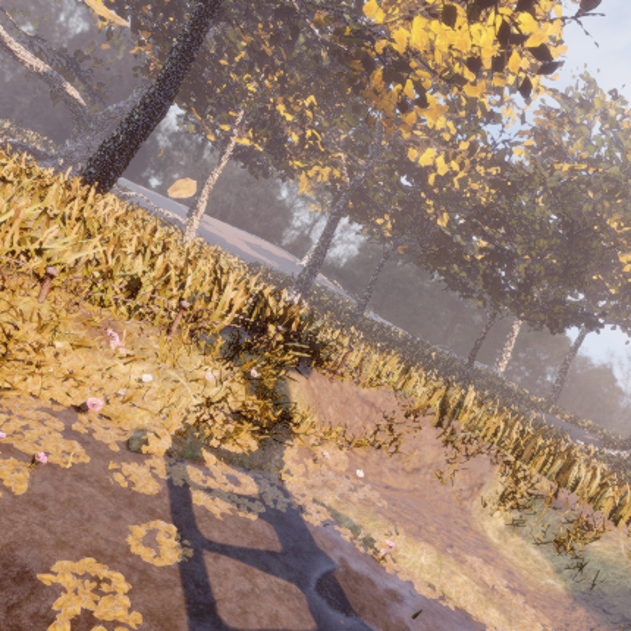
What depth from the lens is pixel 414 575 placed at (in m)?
6.80

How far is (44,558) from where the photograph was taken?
3996 millimetres

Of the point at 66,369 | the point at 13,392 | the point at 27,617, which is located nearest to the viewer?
the point at 27,617

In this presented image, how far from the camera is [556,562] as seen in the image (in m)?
8.95

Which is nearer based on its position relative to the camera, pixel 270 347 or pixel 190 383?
pixel 190 383

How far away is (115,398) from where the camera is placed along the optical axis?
23.8ft

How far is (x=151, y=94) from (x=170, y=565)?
18.3 metres

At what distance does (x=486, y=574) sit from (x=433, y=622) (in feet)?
7.03

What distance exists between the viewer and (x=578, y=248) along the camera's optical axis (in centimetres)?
3413

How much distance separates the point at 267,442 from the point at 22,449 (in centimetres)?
390

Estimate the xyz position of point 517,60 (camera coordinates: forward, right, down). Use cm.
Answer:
(1727, 764, -948)

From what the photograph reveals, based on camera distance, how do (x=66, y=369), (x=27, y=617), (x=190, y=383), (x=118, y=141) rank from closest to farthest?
(x=27, y=617)
(x=66, y=369)
(x=190, y=383)
(x=118, y=141)

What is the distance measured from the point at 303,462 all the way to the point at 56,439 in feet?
14.1

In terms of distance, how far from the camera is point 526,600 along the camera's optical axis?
7.25 meters

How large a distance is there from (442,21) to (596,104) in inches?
1826

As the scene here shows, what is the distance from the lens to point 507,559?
8.76m

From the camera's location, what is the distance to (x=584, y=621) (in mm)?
7414

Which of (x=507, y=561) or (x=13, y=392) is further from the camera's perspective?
(x=507, y=561)

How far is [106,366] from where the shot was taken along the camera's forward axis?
765 cm

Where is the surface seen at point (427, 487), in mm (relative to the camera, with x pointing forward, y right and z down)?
(10598, 2668, 4059)

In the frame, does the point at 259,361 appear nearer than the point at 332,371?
Yes

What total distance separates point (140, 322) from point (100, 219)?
20.7 ft

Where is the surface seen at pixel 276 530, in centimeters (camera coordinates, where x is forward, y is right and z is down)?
(622, -48, 288)
